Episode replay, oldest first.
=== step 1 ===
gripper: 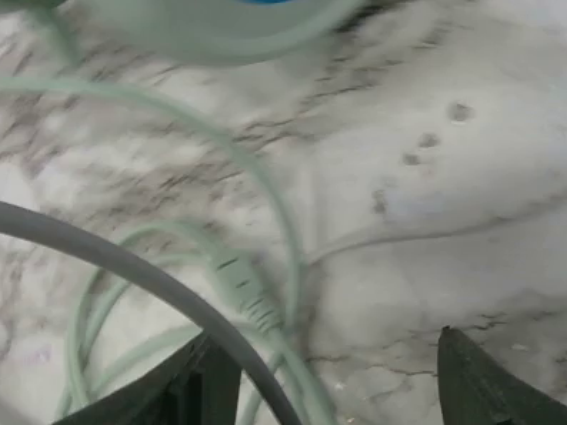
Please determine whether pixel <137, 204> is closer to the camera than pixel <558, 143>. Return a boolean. false
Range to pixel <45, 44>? 10.0 inches
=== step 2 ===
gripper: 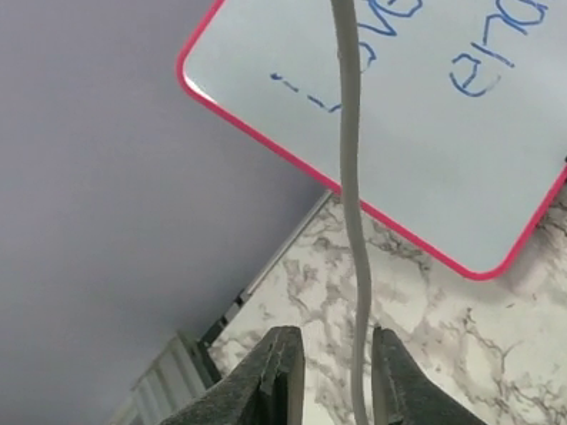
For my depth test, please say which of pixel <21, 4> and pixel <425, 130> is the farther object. pixel <21, 4>
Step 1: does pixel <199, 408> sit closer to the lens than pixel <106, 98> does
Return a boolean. true
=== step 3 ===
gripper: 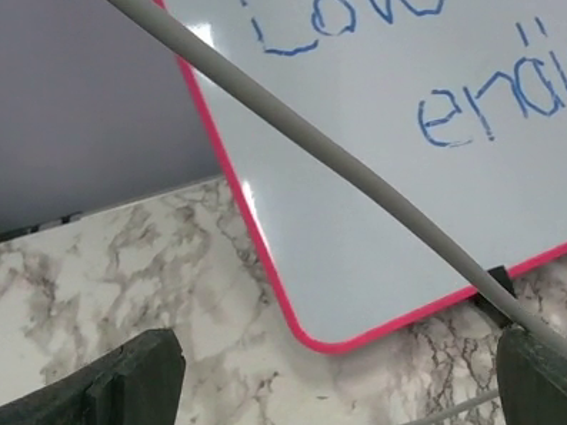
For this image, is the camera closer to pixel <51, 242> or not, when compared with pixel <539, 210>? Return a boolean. false
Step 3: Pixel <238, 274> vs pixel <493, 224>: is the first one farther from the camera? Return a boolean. true
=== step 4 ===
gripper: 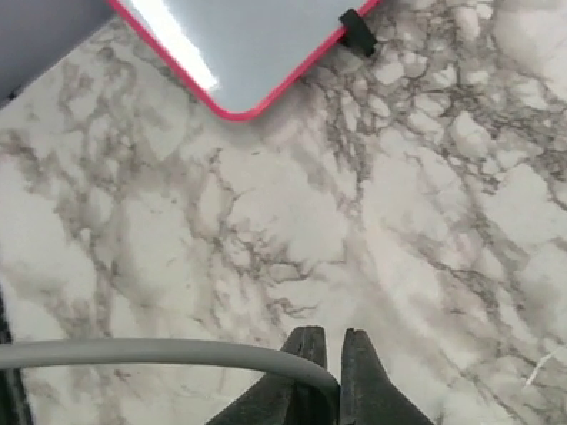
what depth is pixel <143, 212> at 20.2 inches
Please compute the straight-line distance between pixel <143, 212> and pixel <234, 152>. 3.5 inches
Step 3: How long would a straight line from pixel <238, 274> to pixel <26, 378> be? 6.1 inches
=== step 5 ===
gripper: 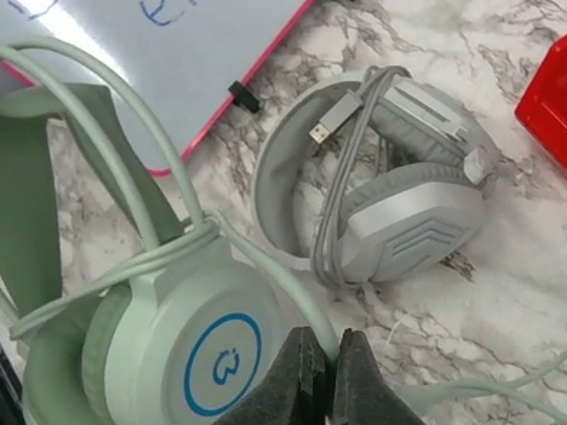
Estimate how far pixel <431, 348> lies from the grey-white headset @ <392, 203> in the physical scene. 5.1 inches
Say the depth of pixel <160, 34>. 24.0 inches
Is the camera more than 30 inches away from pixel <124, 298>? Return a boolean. false
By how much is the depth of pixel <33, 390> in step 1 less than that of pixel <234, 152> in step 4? 8.8 inches
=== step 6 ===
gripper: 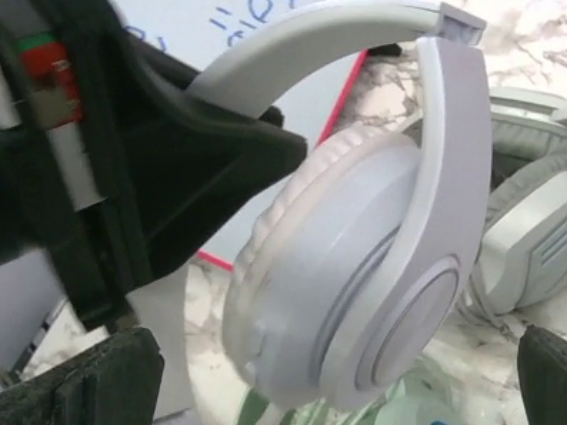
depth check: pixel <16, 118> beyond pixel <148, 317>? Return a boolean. false
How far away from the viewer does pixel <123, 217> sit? 7.0 inches
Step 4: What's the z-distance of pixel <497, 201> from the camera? 14.7 inches
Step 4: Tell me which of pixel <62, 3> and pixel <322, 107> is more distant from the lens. pixel <62, 3>
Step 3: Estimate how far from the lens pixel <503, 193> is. 14.2 inches
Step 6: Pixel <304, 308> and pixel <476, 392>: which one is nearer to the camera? pixel <304, 308>
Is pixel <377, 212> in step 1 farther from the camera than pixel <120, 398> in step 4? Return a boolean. false
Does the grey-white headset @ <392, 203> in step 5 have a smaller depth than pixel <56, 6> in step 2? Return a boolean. true
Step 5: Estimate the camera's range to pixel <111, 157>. 10.8 inches
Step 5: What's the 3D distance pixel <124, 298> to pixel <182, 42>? 15.4 inches
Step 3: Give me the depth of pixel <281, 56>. 14.6 inches
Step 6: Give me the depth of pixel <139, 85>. 6.1 inches
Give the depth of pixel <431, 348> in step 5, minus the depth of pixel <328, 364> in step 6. 12.3 inches
